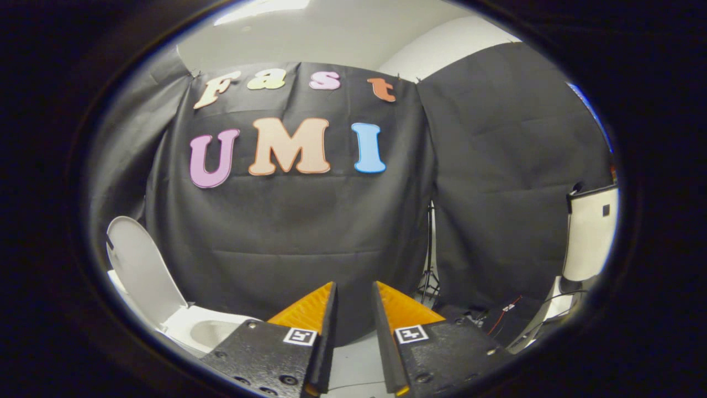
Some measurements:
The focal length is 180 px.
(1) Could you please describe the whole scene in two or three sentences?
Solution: A wide, round fisheye view shows a room hung with black fabric, with colourful letters spelling "Fast UMI" on it. A white toilet is on the left, and a pale object stands at the right edge. Two gripper fingers with orange inner parts reach in from the bottom.
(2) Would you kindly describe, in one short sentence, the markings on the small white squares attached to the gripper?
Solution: Each white square has a black-and-white, blocky printed marker pattern on it.
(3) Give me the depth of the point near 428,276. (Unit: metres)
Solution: 1.029 m.
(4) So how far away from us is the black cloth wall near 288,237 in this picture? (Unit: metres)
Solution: 0.654 m.
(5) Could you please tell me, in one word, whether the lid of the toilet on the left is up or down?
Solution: Up
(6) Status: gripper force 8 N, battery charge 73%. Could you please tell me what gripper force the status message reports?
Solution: 8 N
